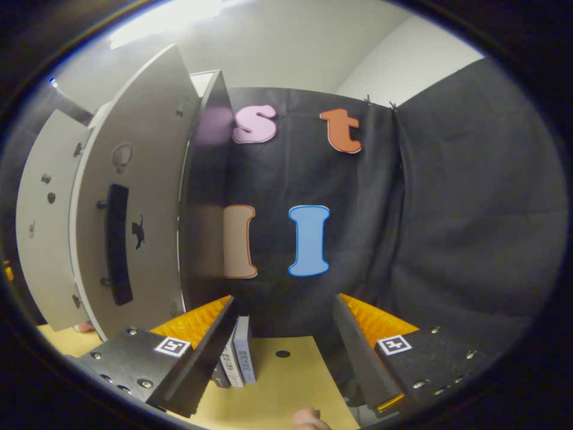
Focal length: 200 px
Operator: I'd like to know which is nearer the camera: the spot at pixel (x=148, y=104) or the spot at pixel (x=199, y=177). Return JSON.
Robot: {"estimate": "spot at pixel (x=148, y=104)"}
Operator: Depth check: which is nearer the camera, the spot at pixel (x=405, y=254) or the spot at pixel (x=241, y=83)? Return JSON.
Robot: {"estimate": "spot at pixel (x=405, y=254)"}
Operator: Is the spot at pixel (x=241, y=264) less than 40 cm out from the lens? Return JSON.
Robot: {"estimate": false}
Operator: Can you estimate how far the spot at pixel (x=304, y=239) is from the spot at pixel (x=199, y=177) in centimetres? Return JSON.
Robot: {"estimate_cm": 46.6}
